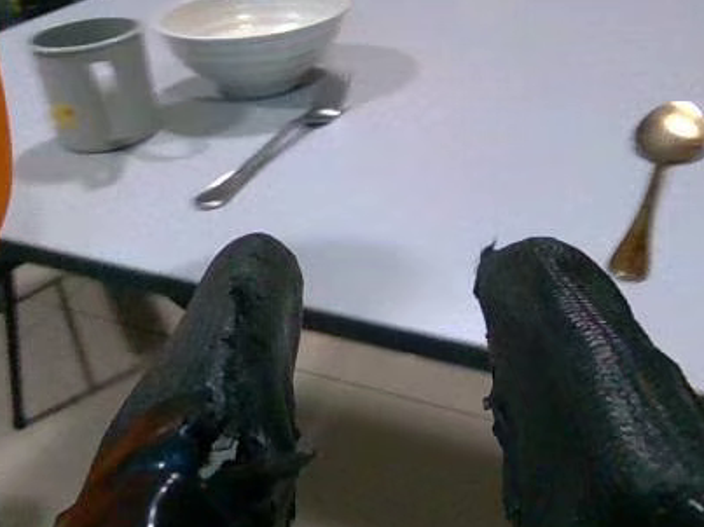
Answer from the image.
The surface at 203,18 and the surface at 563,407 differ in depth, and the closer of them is the surface at 563,407.
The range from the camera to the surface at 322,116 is 21.1 inches.
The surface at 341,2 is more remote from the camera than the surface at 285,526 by 19.6 inches.
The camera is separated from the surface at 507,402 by 3.4 inches.
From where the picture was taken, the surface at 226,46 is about 20.7 inches away.
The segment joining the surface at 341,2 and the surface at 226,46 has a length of 4.4 inches.
